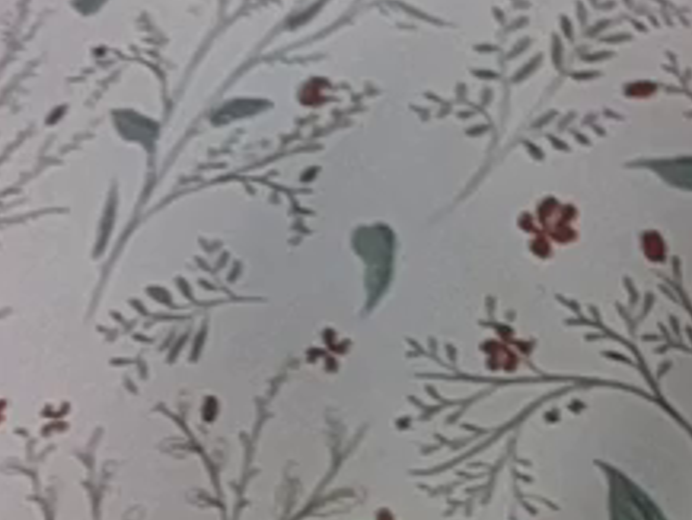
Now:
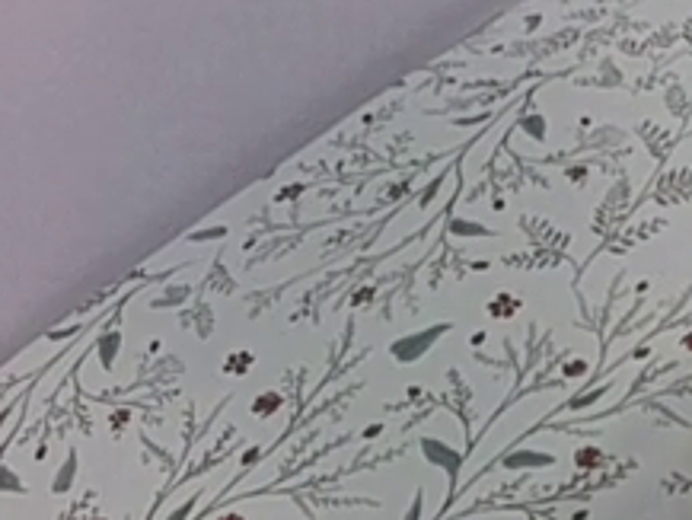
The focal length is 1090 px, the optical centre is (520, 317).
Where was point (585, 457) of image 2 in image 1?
[310, 93]
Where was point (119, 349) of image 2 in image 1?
out of view
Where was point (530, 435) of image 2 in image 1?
[240, 76]
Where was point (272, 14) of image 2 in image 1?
out of view
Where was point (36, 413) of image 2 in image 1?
out of view
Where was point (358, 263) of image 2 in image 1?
out of view
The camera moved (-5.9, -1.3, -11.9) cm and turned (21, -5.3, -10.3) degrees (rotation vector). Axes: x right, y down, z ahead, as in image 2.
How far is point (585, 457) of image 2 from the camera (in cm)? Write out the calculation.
Same point in image 1: (310, 93)
Lens distortion: small
With the camera's turn undone = (310, 93) rotated by (-21, 5.3, 10.3) degrees = (422, 471)
Shift in x = 422 - 585 = -163 px
Pixels from centre = 422 - 520 = -98 px
Depth = (focal length · move right - pixels from centre · move ahead) / shift = (1090 · (-5.9) - (-98) · (-11.9)) / (-163) = (-6431 - 1166.2) / (-163) = -7597.2 / (-163) = 46.6 cm
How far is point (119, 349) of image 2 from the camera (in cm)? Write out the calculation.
Same point in image 1: out of view, so can't triangulate
Estimated depth ≈ 58.6 cm
